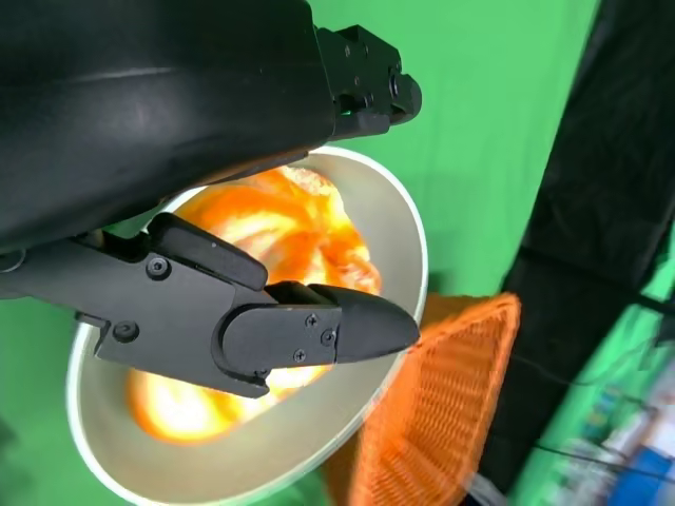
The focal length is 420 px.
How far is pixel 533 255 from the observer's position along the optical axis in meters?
0.846

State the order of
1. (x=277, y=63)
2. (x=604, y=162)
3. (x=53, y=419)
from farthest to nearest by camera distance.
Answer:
(x=604, y=162) → (x=53, y=419) → (x=277, y=63)

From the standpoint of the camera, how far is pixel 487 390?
17.33 inches

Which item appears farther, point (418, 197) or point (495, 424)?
point (495, 424)

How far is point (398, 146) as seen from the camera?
33.2cm

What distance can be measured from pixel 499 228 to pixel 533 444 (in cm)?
65.6

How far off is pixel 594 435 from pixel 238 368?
1.081 m

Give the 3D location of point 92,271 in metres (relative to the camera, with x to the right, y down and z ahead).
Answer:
(-0.055, 0.004, 0.088)

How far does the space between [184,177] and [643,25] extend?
2.853 feet

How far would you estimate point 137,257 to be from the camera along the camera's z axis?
9.5 cm

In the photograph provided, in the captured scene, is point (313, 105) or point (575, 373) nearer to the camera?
point (313, 105)

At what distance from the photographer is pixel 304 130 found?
3.68 inches

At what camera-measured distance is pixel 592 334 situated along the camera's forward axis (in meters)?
0.788

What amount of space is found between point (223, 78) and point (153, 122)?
0.016 metres

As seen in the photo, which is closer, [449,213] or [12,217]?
[12,217]

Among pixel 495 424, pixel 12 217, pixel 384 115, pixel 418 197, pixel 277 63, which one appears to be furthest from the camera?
pixel 495 424

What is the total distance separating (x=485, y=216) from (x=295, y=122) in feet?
1.303

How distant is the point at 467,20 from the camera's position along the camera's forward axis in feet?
1.078

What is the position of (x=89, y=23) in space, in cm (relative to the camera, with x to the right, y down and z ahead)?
(-3.9, -3.5, 6.2)

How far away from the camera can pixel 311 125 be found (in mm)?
95

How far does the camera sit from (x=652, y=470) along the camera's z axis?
901 mm

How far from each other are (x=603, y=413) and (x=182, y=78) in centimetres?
113.7

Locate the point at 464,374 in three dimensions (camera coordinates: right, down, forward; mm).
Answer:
(131, 132, 452)
